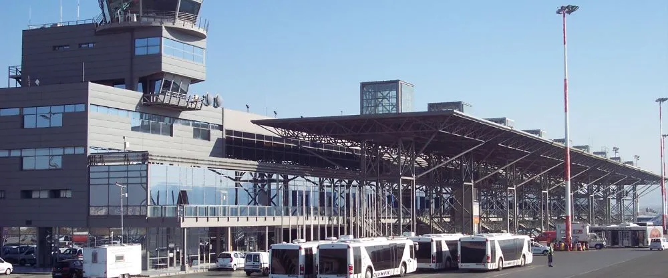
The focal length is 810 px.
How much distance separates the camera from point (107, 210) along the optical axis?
56.8 meters

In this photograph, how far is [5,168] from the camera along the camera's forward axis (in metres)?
60.8

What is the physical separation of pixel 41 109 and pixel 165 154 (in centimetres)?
1059

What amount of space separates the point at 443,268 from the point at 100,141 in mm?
26024

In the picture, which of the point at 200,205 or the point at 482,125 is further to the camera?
the point at 482,125

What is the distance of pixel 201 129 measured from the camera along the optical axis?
68.9 m

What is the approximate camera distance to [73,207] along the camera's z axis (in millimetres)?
58062

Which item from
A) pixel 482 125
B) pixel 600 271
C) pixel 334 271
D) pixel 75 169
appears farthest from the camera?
pixel 482 125

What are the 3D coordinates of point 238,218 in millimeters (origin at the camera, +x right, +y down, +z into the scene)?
(-7044, 5857, 60094)

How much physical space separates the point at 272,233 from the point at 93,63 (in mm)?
20288

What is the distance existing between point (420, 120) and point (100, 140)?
81.1 feet

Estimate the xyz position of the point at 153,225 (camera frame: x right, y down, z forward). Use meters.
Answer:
(-12.19, 5.84, 54.78)

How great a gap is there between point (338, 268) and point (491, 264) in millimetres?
13538

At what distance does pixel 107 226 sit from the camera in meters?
56.4

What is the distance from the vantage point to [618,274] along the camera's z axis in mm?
46156

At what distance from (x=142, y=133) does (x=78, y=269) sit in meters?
16.3

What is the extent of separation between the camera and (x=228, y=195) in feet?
208

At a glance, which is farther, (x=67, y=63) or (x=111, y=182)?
(x=67, y=63)

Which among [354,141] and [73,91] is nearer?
[73,91]

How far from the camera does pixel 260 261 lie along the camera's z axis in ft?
171

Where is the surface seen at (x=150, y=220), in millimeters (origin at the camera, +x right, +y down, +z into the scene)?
(-12404, 5490, 54938)

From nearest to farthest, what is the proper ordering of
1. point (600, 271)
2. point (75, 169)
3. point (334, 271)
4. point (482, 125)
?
point (334, 271) < point (600, 271) < point (75, 169) < point (482, 125)

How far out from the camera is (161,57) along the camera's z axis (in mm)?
64375
